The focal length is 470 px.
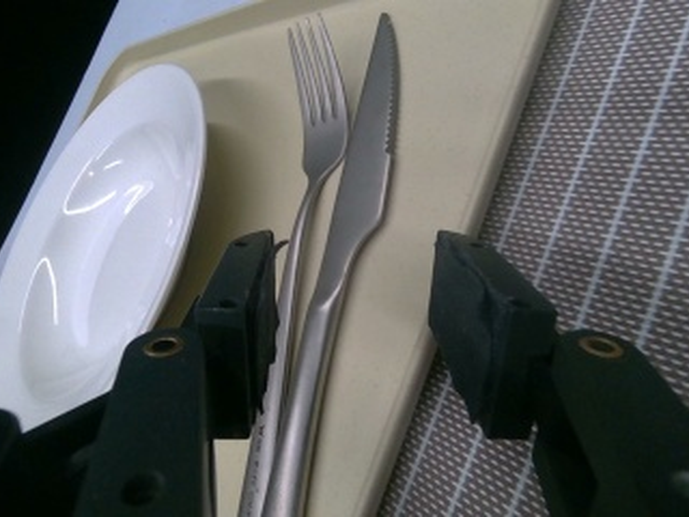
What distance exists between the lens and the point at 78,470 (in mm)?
61

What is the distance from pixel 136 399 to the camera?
6.1cm

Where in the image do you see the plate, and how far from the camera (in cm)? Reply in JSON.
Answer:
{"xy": [93, 248], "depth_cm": 28.1}

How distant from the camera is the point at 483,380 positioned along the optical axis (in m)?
0.079

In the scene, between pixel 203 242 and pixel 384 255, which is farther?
pixel 203 242

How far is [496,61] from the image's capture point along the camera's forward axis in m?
0.148

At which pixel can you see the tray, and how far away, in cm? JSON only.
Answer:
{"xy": [496, 119], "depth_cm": 14.0}

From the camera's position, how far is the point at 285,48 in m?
0.230

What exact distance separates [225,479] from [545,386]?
0.130 metres

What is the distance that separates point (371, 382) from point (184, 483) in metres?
0.092

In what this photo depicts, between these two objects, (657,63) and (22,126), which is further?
(22,126)

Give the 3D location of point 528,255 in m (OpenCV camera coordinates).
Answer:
(0.048, -0.001, 0.126)

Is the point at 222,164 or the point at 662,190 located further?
the point at 222,164

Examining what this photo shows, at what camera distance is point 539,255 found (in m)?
0.124

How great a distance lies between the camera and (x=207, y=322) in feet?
0.245

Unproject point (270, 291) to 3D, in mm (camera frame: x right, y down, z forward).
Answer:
(-15, 7, 94)

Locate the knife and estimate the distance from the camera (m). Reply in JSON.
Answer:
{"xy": [349, 231], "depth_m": 0.159}

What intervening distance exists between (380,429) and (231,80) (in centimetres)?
20.7

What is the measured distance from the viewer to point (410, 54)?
17.4 cm
